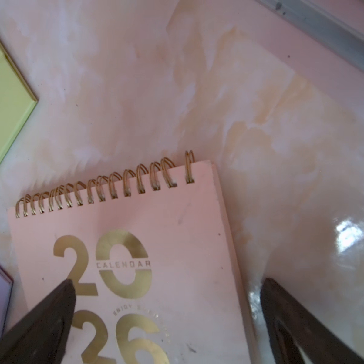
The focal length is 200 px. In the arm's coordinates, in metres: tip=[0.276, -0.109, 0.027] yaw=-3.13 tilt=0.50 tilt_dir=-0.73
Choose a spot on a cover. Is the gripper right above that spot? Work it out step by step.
Cover: at (157, 220)
Spot straight below the gripper: (171, 285)
Gap right in the image ~ -0.008 m
Gap up in the image ~ 0.030 m
Image right, in the arm's axes = (cos(yaw), sin(yaw)) = (cos(-3.13), sin(-3.13)) = (-1.000, -0.012)
Image up, in the arm's axes = (-sin(yaw), cos(yaw)) = (0.012, -1.000)
Move = gap right * image right + gap up * image up = -0.008 * (-1.000, -0.012) + 0.030 * (0.012, -1.000) = (0.008, -0.030) m
Goal = tip + move = (0.276, -0.109) + (0.008, -0.030) = (0.284, -0.139) m
Distance to move = sqrt(0.008**2 + (-0.030)**2) = 0.031 m
Lined up (within 0.02 m)? 0.031 >= 0.02, so no
